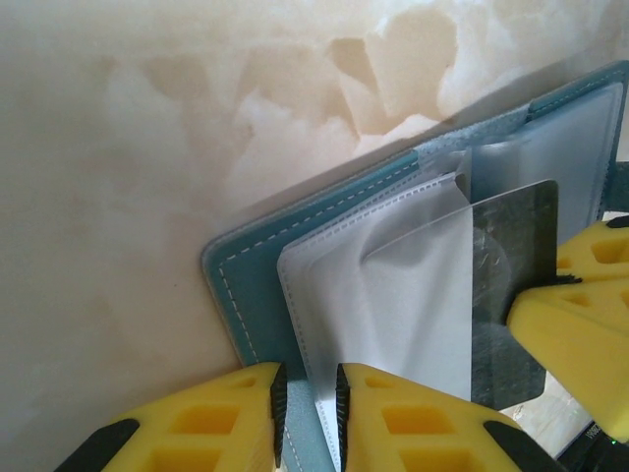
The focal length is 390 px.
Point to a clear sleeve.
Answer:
(393, 315)

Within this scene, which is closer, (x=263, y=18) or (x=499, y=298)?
(x=263, y=18)

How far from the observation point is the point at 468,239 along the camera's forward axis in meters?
0.10

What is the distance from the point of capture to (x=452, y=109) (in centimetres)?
10.3

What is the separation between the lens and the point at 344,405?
0.08 metres

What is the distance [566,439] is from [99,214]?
0.40 m

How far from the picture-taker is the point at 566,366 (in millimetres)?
103

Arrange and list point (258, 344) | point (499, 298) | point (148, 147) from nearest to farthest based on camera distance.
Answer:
point (148, 147)
point (258, 344)
point (499, 298)

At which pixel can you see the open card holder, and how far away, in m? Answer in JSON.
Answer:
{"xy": [236, 295], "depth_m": 0.079}

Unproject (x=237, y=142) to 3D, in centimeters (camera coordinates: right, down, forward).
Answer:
(-1.3, -1.8, 7.1)

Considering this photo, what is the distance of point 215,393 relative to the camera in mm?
73

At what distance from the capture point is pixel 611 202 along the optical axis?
0.14 metres

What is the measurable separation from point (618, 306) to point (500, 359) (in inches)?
1.45

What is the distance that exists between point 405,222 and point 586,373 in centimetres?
6.2

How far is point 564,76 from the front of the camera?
0.431 feet

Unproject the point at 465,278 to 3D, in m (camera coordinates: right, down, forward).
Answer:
(0.042, 0.010, 0.102)

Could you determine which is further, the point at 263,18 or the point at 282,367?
the point at 282,367

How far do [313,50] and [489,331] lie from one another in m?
0.09

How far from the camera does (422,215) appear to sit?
0.09 m
